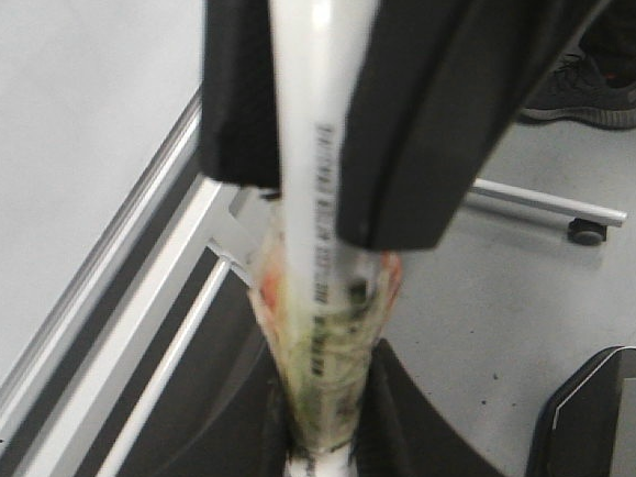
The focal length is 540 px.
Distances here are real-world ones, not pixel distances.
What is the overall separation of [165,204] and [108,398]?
0.11 meters

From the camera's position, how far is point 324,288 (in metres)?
0.07

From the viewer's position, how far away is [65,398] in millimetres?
281

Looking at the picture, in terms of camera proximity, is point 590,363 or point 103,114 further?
point 590,363

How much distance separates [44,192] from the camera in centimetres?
23.5

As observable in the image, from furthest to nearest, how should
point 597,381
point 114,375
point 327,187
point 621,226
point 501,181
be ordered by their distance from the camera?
point 501,181
point 621,226
point 597,381
point 114,375
point 327,187

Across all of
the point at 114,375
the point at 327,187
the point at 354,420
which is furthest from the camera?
the point at 114,375

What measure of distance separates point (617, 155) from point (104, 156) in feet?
3.73

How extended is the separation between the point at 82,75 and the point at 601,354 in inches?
37.49

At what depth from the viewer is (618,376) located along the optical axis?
2.798ft

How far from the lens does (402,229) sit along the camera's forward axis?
0.06 meters

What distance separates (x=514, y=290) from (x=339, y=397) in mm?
1038

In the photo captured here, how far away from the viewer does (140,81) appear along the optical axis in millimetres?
265

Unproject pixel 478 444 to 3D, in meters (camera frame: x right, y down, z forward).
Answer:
(0.278, 0.356, 0.950)

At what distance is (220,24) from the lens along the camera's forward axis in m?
0.06

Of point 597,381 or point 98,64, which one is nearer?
point 98,64

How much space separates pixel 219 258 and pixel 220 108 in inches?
12.83

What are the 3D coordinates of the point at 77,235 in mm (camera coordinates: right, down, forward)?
(-112, -1, 256)

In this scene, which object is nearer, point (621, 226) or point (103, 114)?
point (103, 114)

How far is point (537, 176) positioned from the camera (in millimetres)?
1151

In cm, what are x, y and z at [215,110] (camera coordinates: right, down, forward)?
(-1.2, -1.5, 6.4)

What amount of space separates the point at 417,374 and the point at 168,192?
0.82m

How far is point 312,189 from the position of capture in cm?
6.4
